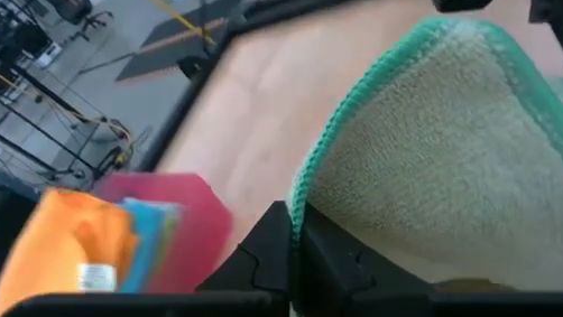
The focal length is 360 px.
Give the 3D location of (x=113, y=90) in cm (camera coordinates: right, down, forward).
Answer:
(-174.3, -71.0, 365.0)

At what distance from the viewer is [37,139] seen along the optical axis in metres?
3.132

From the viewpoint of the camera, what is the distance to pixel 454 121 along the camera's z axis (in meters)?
0.104

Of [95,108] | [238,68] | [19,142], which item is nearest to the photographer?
[238,68]

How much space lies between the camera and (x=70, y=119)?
3.237 metres

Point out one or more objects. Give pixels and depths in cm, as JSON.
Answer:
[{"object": "orange towel", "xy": [65, 249], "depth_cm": 27.6}, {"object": "tray", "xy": [191, 215], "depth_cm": 33.8}]

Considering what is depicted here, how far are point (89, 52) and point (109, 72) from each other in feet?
2.949

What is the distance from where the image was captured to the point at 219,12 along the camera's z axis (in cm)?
329.3

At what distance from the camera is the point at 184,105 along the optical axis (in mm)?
578

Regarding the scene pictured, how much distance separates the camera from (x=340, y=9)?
521 mm

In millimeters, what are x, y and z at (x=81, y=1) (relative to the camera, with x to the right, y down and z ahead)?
(-2632, -2064, 4563)

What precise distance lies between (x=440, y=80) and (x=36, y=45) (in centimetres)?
417.9

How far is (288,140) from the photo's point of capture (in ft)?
1.344

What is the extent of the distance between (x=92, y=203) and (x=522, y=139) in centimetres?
30.3

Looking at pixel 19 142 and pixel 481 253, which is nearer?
pixel 481 253

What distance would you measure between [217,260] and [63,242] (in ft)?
0.463

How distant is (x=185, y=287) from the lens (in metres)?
0.327

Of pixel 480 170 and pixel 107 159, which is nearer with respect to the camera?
pixel 480 170
